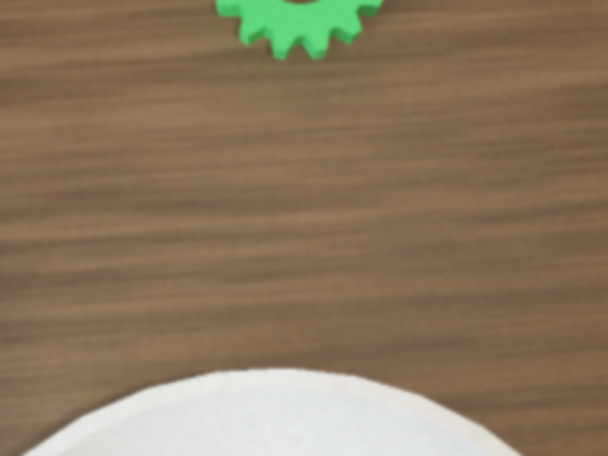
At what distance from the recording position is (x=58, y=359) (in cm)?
22.7

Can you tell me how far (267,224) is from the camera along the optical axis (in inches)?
9.16

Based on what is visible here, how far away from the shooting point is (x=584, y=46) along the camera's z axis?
24.1 centimetres

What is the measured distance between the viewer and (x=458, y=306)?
0.766ft

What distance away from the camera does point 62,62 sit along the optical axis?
0.766ft

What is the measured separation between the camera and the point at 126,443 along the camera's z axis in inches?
8.08

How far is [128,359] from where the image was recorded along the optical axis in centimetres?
22.8
